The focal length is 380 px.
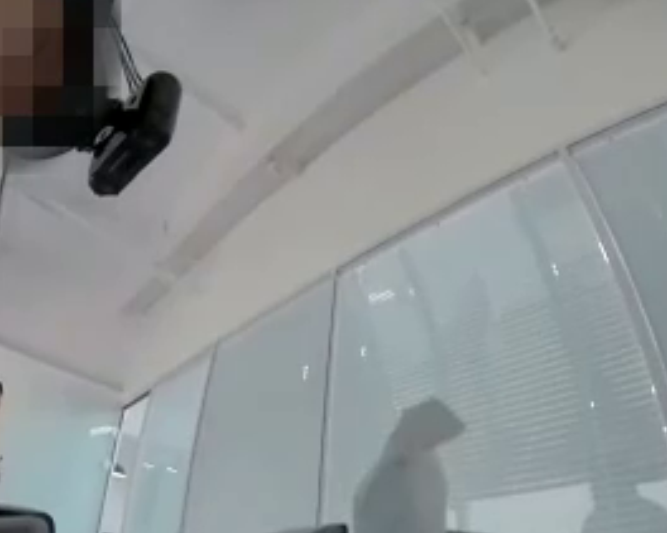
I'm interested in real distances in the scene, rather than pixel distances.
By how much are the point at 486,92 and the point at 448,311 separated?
46.26 inches

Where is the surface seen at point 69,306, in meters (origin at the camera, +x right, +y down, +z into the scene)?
(-2.773, 0.313, 3.732)

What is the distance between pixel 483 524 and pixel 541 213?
976 millimetres

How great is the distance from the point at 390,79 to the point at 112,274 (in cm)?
301.9

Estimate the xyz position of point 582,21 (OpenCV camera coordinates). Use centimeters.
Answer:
(111.3, -124.6, 150.7)

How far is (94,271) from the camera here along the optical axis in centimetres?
354.9

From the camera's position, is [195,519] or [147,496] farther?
[147,496]

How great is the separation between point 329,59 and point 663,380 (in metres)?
2.266

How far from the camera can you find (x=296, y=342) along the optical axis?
1.778 metres

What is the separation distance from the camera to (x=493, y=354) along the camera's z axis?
101.6cm

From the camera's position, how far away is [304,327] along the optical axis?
179.2cm

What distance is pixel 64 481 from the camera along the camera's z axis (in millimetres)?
2919

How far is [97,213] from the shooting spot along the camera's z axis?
9.996 feet

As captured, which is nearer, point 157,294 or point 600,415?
point 600,415

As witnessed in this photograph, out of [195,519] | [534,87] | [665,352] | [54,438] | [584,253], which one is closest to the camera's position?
[665,352]

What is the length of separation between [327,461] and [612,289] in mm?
1101

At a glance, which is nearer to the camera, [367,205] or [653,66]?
[653,66]

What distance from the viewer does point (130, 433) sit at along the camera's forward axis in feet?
10.373

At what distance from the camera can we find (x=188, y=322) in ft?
10.015

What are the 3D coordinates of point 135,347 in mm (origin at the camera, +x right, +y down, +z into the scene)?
(-2217, 816, 4056)

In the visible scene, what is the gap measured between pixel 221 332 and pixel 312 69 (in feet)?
5.572

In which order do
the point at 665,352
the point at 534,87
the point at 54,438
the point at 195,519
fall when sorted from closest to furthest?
the point at 665,352 → the point at 534,87 → the point at 195,519 → the point at 54,438

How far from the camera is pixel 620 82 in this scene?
1.175 metres
